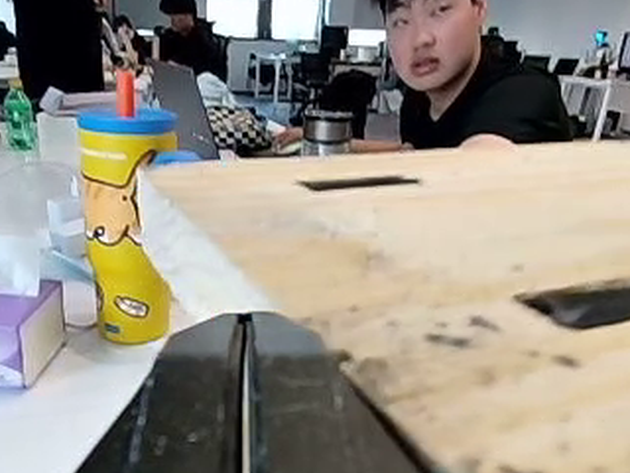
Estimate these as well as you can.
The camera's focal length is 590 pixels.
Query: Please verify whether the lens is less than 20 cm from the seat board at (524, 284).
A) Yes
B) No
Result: A
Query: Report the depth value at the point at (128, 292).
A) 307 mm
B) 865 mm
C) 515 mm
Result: C
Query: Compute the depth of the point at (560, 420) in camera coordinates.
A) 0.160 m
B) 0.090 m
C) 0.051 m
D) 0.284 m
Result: B
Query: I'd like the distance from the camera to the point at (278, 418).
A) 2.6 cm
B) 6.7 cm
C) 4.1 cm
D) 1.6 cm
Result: B
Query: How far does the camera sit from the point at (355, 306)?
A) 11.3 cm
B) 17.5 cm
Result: A
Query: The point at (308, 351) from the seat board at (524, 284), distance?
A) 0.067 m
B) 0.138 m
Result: A
